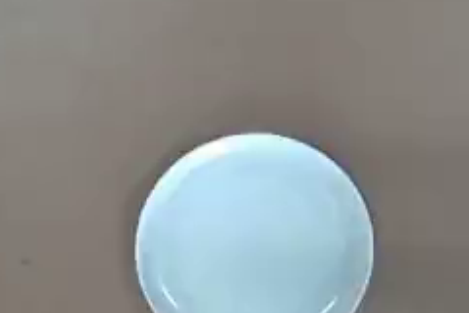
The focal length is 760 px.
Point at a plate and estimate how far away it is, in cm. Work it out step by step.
Position in the image: (253, 227)
Edge pixels: (135, 249), (372, 249)
Span in the image = 372 − 135 = 237 px
True span ≈ 18.4 cm
Depth = focal length × true span / span in the image = 760 × 18.4 / 237 = 59.0 cm
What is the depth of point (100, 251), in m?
0.61
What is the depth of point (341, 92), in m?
0.59
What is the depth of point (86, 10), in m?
0.58
